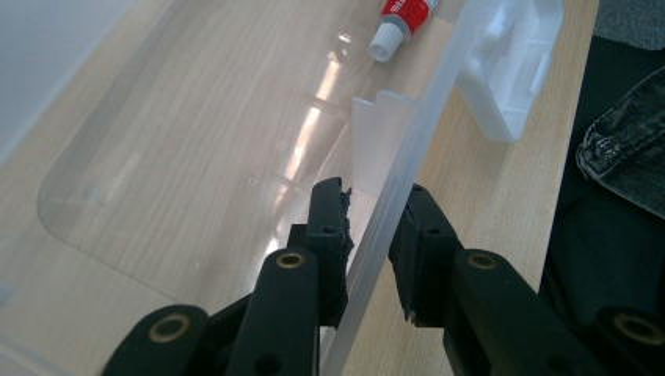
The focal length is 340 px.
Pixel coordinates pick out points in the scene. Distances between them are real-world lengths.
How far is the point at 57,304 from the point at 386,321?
0.554 ft

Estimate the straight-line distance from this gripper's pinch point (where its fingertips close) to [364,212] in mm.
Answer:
65

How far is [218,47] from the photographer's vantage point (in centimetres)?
20.9

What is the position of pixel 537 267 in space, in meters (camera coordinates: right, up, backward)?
(0.102, -0.039, -0.169)

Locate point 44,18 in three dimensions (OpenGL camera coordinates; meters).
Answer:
(-0.178, 0.105, -0.209)

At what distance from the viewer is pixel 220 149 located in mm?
192

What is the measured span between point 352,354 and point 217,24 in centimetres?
20.7

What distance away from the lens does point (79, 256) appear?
180 millimetres

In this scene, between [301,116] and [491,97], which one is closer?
[491,97]

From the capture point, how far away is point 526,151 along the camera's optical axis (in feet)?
0.61

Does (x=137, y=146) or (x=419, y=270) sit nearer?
(x=419, y=270)

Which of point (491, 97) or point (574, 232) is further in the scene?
point (574, 232)

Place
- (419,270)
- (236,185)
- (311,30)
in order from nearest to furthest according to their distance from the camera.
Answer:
(419,270)
(236,185)
(311,30)

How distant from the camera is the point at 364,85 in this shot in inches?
7.80

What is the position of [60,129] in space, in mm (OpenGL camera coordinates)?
(-159, 34, -197)

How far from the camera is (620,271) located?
0.23 meters

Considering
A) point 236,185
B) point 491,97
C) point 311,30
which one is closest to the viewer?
point 491,97

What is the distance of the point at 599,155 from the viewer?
239mm

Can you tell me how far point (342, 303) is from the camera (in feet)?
0.26

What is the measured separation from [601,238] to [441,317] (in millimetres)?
228

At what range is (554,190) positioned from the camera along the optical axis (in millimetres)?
178

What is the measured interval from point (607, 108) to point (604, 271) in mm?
115

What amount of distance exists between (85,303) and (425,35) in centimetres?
24.0

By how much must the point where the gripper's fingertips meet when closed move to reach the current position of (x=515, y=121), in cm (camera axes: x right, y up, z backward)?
(6.0, 3.3, -1.6)

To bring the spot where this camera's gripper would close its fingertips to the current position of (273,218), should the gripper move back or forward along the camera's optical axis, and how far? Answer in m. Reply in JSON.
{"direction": "forward", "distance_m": 0.067}

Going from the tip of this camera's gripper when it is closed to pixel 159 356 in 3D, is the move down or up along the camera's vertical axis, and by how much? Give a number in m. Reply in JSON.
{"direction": "down", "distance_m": 0.018}

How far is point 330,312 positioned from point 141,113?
178mm
